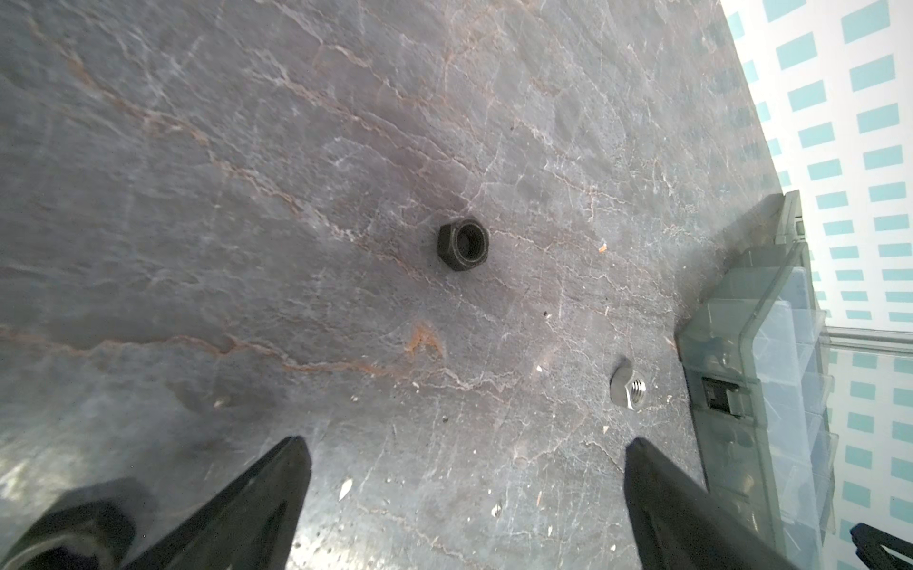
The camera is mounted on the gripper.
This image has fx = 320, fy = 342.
- After rotating the image 180 degrees, would the black nut @ (461, 236) be shown lower than the small silver nut @ (626, 384)? Format: JSON
- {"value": "yes"}
- Sideways bump of the small silver nut @ (626, 384) with the gripper: leading edge is left or right, camera view? Format: JSON
- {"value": "right"}
- To increase the gap between the black nut @ (461, 236) and the small silver nut @ (626, 384) by moving only the black nut @ (461, 236), do I sweep it left or right in the image? Format: JSON
- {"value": "left"}
